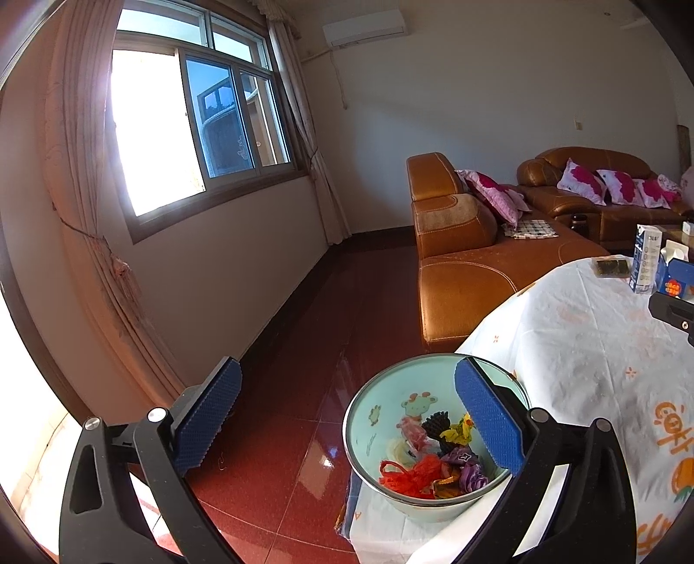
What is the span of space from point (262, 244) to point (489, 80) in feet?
8.749

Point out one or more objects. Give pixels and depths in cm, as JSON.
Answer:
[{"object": "pale blue bin", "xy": [377, 412], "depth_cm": 35.7}]

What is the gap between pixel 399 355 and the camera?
50.62 inches

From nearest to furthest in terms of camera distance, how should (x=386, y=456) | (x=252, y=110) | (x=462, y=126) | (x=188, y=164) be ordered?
(x=386, y=456) → (x=188, y=164) → (x=252, y=110) → (x=462, y=126)

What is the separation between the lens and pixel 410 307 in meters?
1.635

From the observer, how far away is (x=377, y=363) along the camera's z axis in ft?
4.146

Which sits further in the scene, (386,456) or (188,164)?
(188,164)

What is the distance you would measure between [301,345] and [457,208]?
114.1 centimetres

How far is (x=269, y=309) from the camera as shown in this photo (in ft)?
5.339

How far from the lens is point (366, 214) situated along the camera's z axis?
9.018ft

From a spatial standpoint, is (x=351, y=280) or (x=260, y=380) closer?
(x=260, y=380)

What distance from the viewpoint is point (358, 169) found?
8.351 ft

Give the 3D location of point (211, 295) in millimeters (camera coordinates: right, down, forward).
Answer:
(-649, 47, 1166)

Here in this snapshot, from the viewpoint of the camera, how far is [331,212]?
2.523 meters

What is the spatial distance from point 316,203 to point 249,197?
1.063m

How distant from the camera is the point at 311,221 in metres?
2.341

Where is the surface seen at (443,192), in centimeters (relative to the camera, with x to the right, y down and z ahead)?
(51.8, -50.2, 132.3)

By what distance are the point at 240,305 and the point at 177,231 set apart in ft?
1.781
